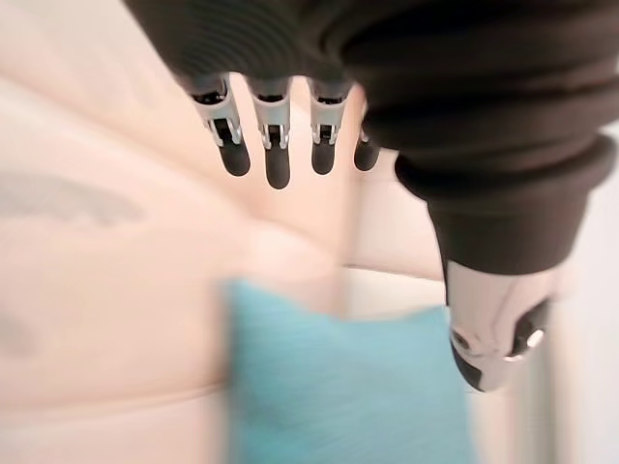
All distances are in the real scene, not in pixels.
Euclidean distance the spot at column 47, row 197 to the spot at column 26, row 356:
8.6 cm.
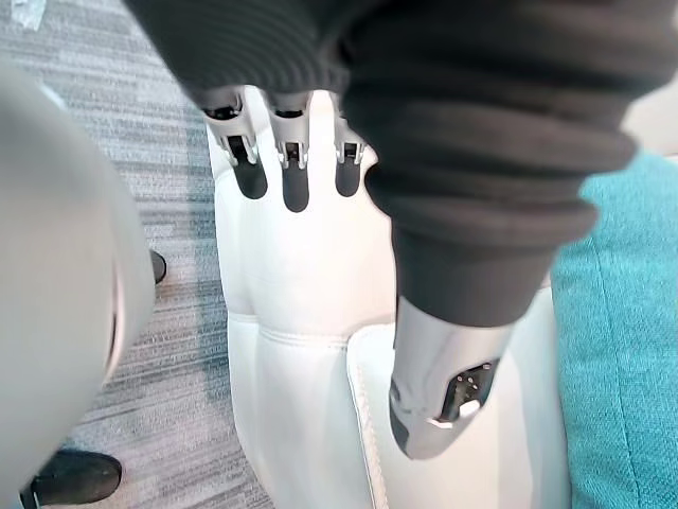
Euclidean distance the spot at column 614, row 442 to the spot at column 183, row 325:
60.0 cm.
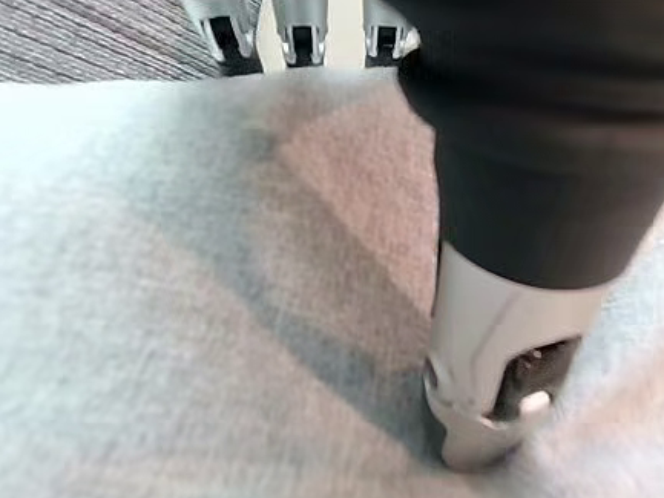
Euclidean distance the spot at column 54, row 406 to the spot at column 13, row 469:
1.5 cm.
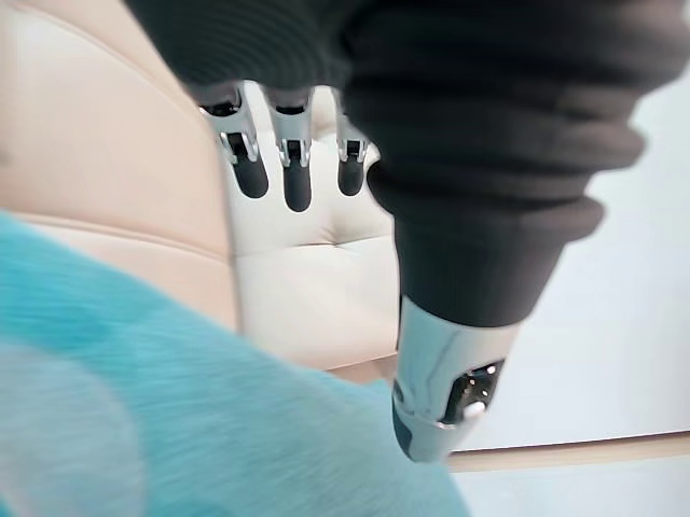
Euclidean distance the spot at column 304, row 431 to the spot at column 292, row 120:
12.1 cm.
